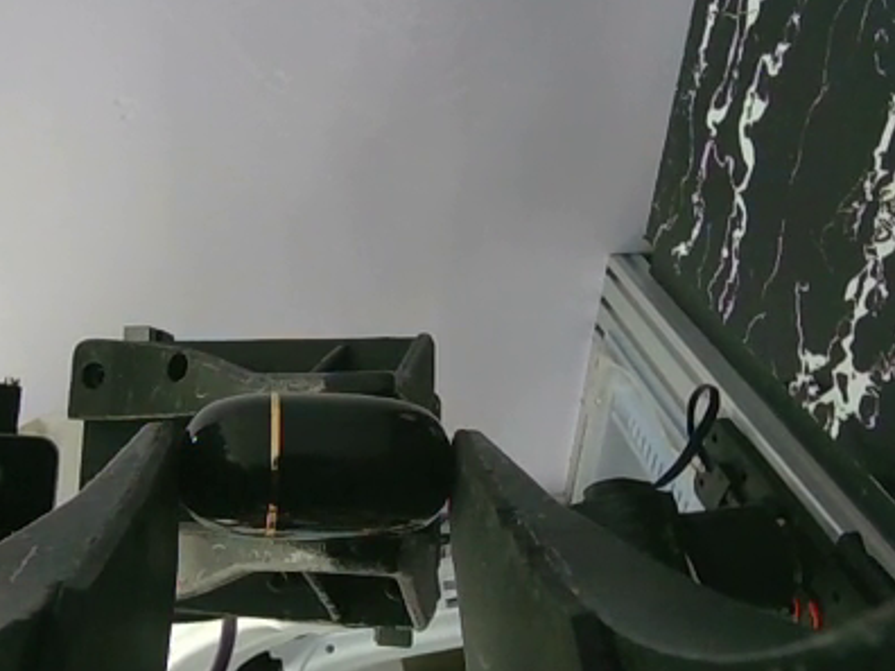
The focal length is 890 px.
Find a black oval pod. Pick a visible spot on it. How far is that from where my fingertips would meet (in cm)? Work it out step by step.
Where the fingertips would meet: pixel (319, 434), depth ≈ 14.9 cm
Black oval pod: pixel (299, 466), depth ≈ 13.1 cm
Forward = object depth − fingertip depth = 13.1 − 14.9 = -1.8 cm
Right of the fingertips ≈ -0.3 cm
Down from the fingertips ≈ 0.2 cm
Total distance = √(forward² + right² + down²) = √((-1.8)² + (-0.3)² + 0.2²) = 1.8 cm
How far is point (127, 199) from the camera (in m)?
0.698
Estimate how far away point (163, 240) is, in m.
0.721
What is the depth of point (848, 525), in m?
0.489
